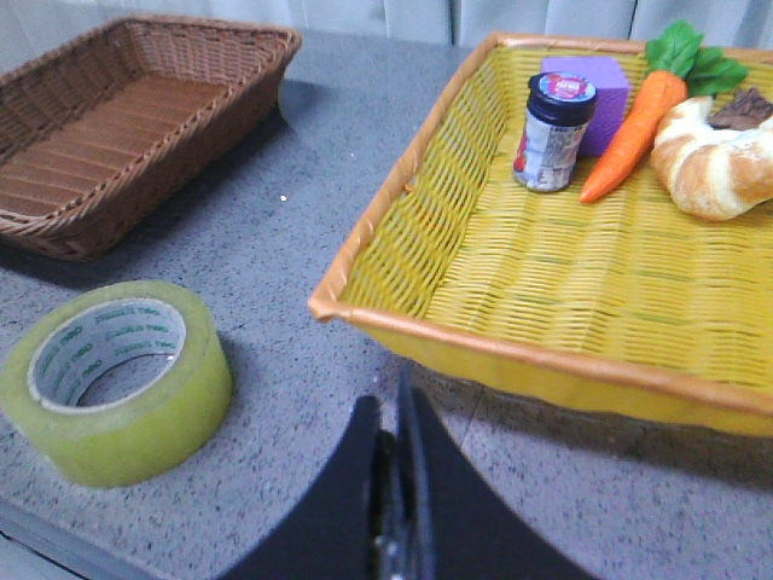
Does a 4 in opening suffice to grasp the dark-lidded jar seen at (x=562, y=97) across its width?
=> Yes.
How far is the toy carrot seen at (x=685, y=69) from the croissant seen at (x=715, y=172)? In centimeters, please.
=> They're about 13.4 cm apart.
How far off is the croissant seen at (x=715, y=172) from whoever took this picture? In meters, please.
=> About 0.405 m.
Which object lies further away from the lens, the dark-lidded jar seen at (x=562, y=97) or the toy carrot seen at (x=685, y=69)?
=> The toy carrot.
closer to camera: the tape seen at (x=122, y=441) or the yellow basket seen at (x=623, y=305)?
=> The tape is closer.
